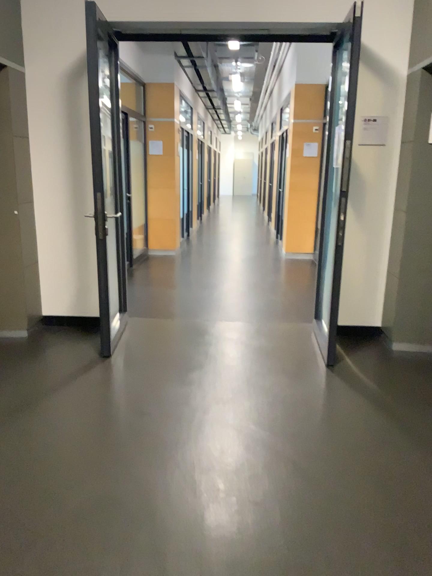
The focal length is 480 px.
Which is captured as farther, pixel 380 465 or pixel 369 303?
pixel 369 303

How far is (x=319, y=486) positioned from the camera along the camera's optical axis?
2.20 metres

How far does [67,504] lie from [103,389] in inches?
42.8

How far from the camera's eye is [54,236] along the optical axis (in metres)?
4.11

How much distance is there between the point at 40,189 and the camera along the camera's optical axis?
400 centimetres

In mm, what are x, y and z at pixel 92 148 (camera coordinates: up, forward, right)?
(1112, 3898, -1006)

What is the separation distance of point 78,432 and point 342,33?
3.18m

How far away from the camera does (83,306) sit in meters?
4.24

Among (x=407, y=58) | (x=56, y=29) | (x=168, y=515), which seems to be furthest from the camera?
(x=56, y=29)

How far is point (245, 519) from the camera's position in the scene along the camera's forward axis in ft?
6.49

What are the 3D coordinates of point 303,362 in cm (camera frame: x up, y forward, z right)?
(-57, 359, 65)

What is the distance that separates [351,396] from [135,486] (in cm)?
153

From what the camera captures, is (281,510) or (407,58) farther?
(407,58)

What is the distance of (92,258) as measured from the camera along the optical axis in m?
4.11

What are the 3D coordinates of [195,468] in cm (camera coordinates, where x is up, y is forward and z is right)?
(-87, 231, -10)

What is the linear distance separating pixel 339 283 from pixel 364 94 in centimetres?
146

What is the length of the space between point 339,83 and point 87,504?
11.0 ft

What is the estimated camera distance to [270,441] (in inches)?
100

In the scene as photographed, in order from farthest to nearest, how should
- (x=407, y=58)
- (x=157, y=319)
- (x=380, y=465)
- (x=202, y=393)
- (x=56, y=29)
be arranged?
(x=157, y=319) → (x=56, y=29) → (x=407, y=58) → (x=202, y=393) → (x=380, y=465)

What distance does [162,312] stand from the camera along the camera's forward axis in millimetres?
4637

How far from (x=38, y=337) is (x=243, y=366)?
175 cm

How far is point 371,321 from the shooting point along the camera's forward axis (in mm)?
4105

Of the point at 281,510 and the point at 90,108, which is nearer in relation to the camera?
the point at 281,510
